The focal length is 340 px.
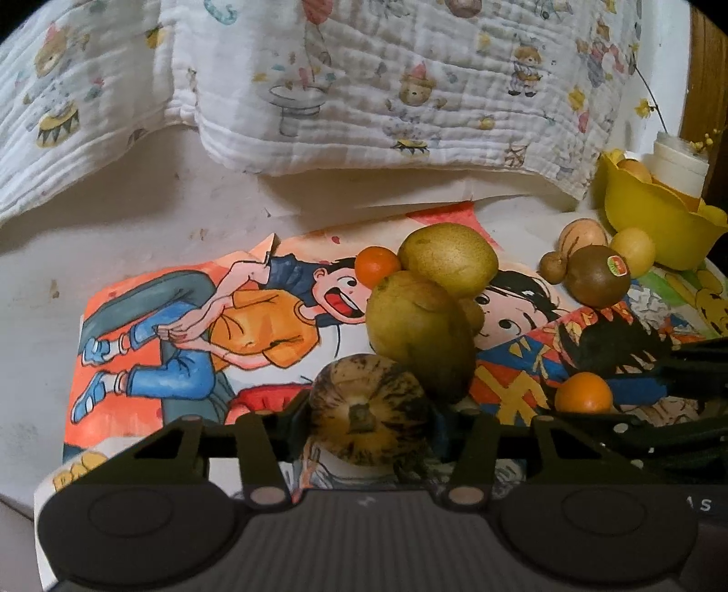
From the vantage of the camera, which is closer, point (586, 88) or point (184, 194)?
point (184, 194)

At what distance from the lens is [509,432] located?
91 millimetres

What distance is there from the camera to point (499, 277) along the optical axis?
27.1cm

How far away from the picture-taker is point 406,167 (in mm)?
235

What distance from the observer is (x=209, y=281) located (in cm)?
23.8

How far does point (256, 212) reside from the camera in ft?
0.808

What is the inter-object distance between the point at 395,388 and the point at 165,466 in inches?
3.42

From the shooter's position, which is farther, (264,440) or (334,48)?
(334,48)

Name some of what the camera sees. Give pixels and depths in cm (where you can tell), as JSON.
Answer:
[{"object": "yellow bowl", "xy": [655, 219]}, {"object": "cartoon poster", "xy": [255, 319], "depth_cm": 21.7}]

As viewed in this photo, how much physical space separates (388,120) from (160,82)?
156mm

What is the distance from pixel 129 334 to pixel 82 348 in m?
0.048

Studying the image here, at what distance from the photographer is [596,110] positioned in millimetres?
258

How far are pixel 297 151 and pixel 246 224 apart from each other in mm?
106

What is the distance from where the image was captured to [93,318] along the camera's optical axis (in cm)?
19.7

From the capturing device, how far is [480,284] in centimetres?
21.7

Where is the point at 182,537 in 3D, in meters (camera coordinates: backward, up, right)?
(-0.043, -0.039, -0.032)

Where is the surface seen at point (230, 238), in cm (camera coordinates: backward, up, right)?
(-25.1, 6.2, -11.1)

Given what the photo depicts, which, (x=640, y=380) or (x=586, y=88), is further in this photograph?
(x=586, y=88)
